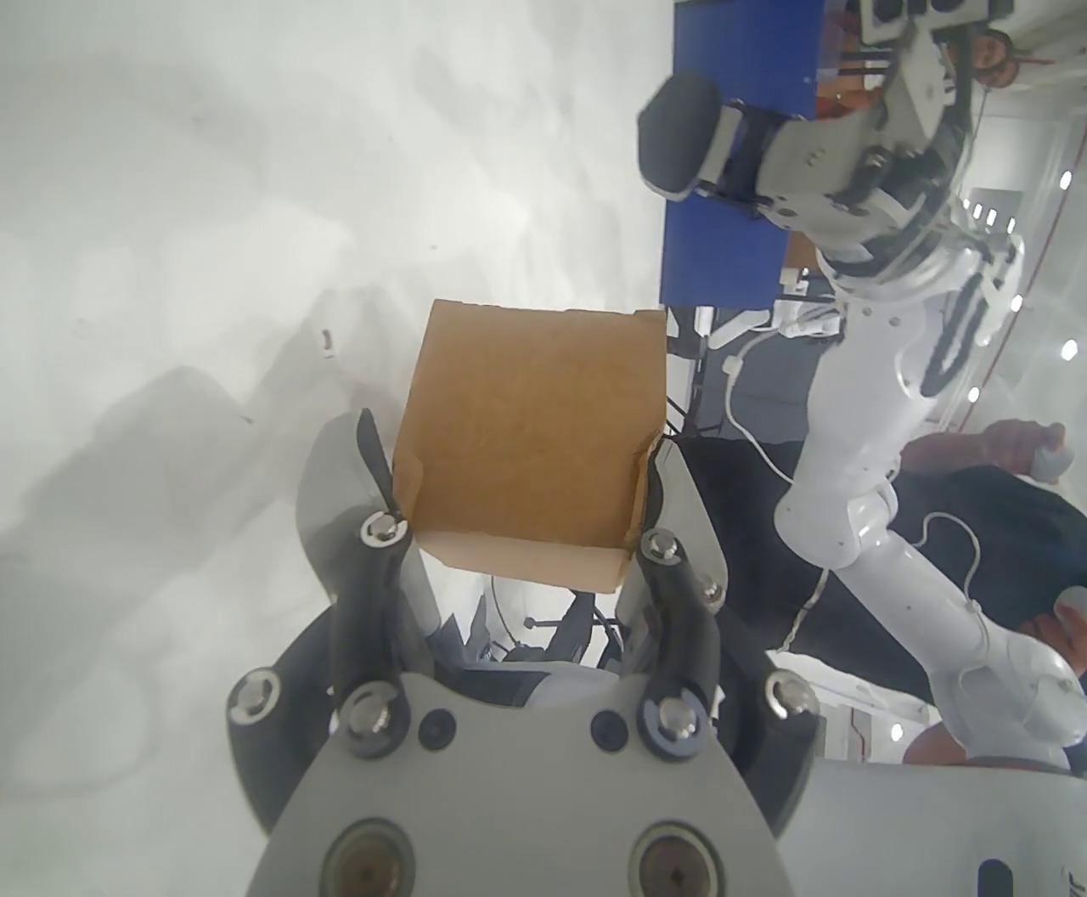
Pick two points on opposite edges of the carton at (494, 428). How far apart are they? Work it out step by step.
True span ≈ 7.4 cm
Edge pixels: (404, 412), (645, 455)
Span in the image = √((645 − 404)² + (455 − 412)²) = 245 px
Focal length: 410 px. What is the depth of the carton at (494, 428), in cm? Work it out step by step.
Distance = focal length × true span / span in the image = 410 × 7.4 / 245 = 12.4 cm
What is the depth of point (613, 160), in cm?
36.1
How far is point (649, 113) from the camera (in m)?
0.206
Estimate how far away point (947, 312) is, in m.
0.245
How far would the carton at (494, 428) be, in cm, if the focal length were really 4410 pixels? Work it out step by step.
Distance = focal length × true span / span in the image = 4410 × 7.4 / 245 = 133.2 cm
